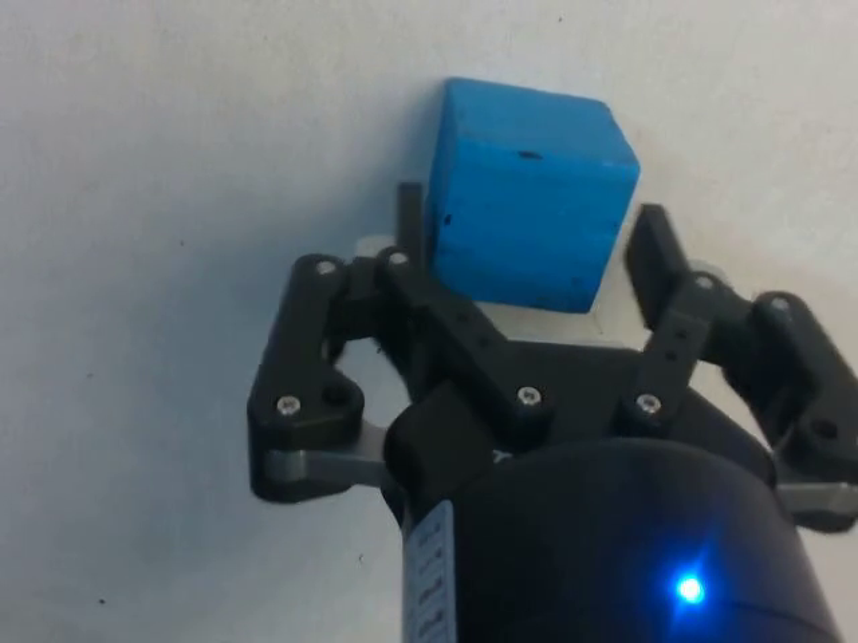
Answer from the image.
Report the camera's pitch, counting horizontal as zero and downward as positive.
55 deg

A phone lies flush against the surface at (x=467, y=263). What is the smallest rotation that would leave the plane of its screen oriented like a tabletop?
2 deg

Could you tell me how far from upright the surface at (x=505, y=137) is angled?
3 deg

